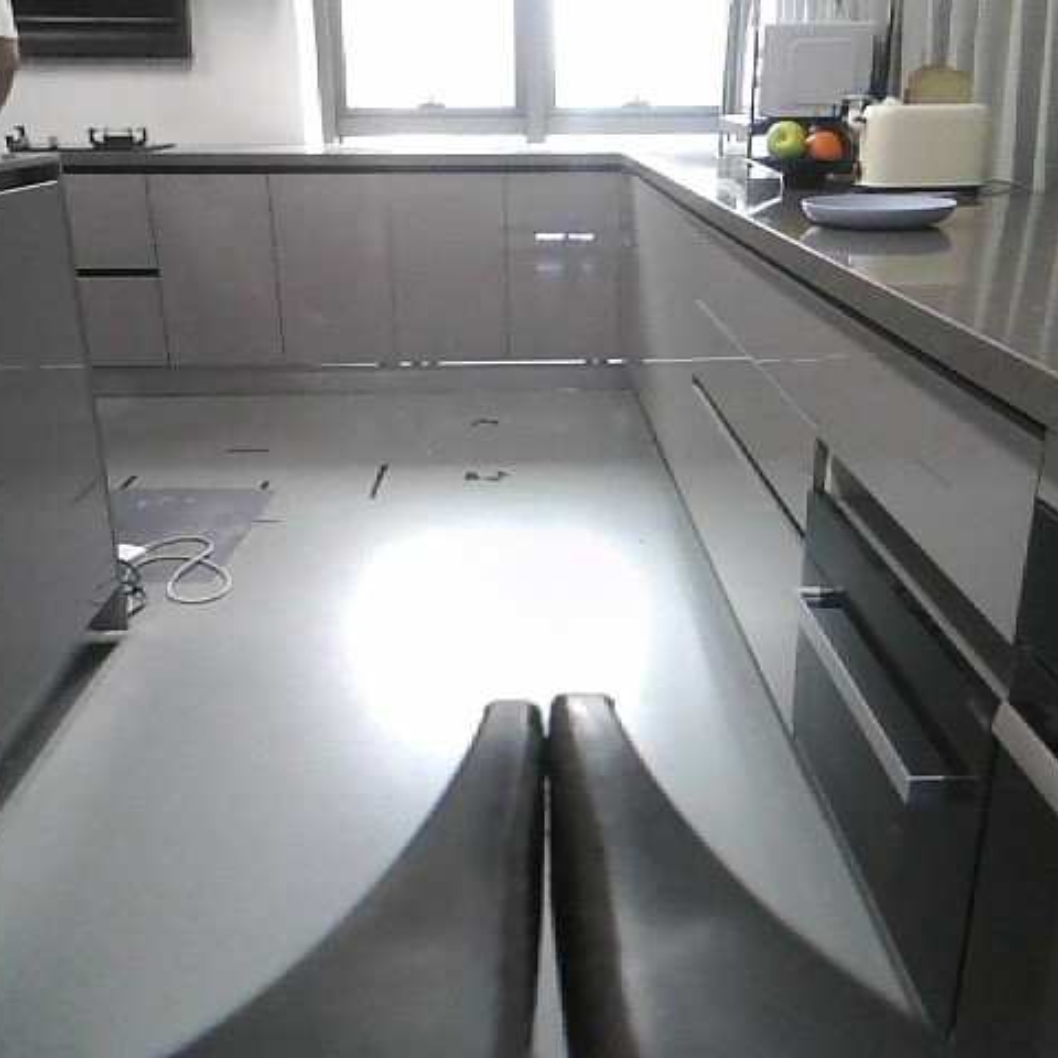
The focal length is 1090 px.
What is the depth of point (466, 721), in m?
1.855
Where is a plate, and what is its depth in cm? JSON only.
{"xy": [878, 208], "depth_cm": 161.0}
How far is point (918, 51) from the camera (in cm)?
265.9
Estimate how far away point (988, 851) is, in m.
0.944
